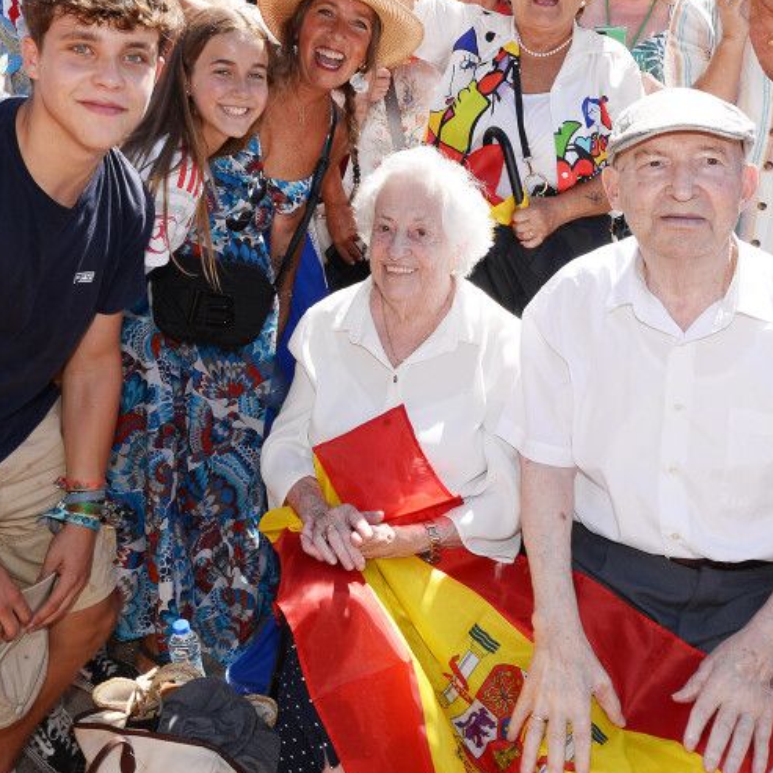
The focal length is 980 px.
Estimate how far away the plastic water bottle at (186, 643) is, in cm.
289.1
